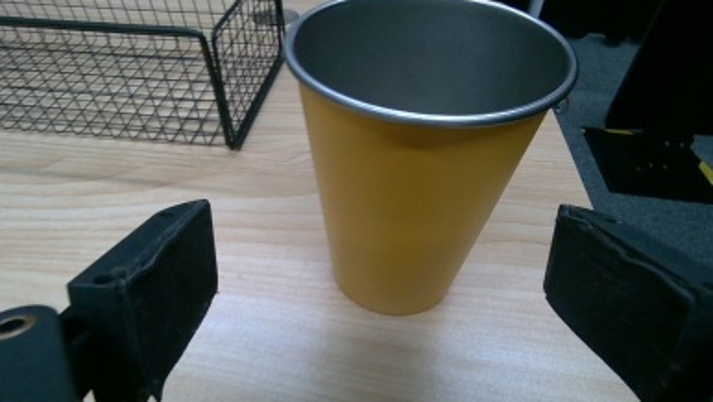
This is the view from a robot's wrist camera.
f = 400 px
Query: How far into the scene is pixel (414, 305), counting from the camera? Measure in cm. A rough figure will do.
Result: approximately 17 centimeters
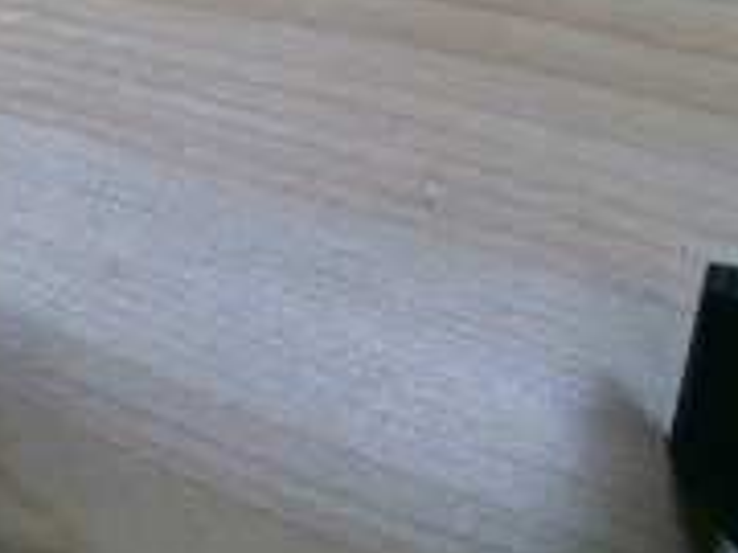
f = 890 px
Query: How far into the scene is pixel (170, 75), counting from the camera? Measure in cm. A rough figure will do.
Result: approximately 12 centimeters
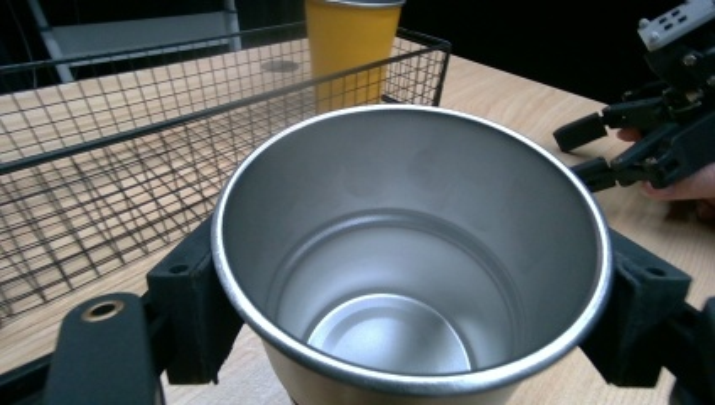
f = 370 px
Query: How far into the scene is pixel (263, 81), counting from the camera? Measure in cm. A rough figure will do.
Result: approximately 44 centimeters
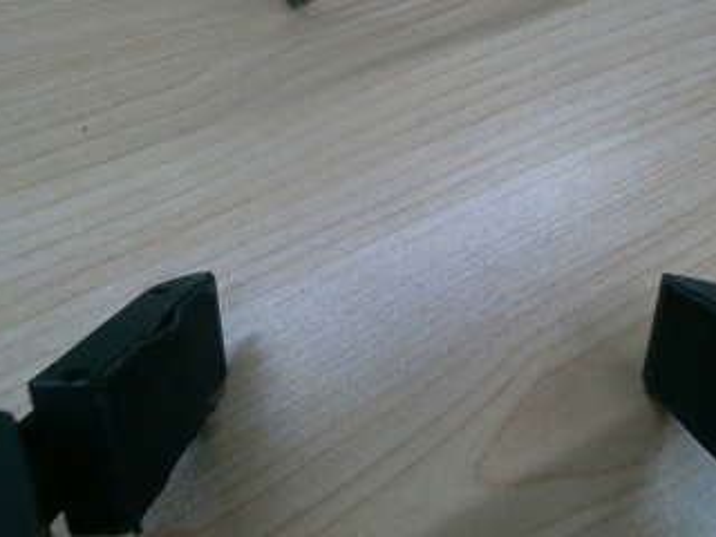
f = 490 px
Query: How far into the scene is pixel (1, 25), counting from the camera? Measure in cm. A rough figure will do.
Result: approximately 16 centimeters
